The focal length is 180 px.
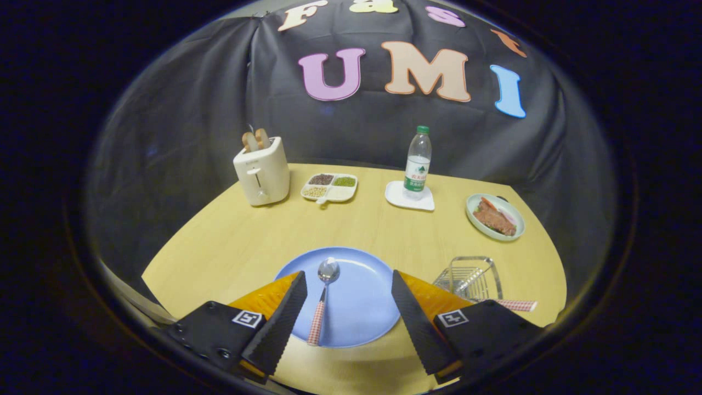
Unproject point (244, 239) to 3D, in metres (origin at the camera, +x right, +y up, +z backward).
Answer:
(-0.265, -0.096, -0.367)

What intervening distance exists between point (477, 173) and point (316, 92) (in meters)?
0.806

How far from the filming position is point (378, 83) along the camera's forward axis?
52.4 centimetres

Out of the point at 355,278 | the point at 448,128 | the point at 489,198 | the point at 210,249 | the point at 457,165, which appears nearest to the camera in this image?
the point at 355,278

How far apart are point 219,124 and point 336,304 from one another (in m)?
0.907

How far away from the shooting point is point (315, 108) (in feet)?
2.080

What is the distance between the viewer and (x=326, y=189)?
519mm

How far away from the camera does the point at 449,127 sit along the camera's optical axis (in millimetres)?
580

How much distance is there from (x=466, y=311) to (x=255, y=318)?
0.106 m

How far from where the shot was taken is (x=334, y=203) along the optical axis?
0.490 m

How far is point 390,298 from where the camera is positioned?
24.9 centimetres

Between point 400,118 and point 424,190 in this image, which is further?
point 400,118

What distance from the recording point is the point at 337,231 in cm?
40.1

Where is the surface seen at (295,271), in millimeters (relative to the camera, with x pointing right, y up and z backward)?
(-104, -134, -283)

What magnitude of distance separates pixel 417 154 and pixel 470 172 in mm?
442

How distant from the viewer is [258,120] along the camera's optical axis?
0.693m

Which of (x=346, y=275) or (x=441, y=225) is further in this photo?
(x=441, y=225)

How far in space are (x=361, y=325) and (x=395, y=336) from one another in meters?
0.059

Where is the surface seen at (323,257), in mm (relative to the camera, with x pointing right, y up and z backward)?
(-57, -111, -315)

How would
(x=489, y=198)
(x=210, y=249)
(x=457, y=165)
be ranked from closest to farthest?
1. (x=210, y=249)
2. (x=489, y=198)
3. (x=457, y=165)

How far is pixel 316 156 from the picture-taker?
790 millimetres

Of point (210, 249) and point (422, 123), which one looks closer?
point (210, 249)

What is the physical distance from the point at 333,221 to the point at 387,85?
1.941ft
